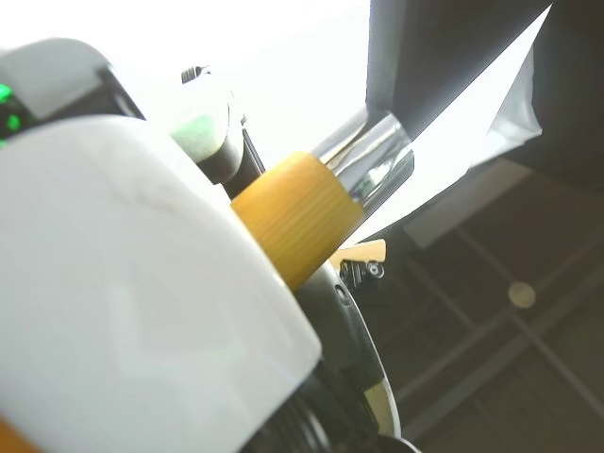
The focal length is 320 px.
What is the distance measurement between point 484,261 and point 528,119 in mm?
1487

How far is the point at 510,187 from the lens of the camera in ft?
6.168

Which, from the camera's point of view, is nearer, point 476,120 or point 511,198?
point 476,120

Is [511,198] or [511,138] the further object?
[511,198]

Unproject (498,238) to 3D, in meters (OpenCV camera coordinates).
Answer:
(1.114, -0.094, 1.863)

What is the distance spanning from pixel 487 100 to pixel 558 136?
0.754 ft

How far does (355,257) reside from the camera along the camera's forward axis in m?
0.337

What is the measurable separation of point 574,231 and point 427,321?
1008 millimetres

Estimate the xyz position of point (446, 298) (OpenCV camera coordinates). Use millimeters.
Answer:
(806, 272, 1893)

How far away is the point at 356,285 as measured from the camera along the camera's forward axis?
327 millimetres

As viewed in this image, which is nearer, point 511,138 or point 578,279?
point 511,138

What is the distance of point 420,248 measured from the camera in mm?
1918

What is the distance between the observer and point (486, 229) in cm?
187.7

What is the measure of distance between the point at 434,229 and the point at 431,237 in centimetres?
4.9

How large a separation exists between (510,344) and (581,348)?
0.377 m

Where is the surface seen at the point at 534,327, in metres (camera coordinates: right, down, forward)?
(1.289, 0.433, 1.786)

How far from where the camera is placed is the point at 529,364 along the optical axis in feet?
5.824

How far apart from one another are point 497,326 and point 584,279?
55.2 cm

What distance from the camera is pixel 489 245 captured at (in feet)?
6.130

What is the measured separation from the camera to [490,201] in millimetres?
1884

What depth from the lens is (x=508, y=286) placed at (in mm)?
1834
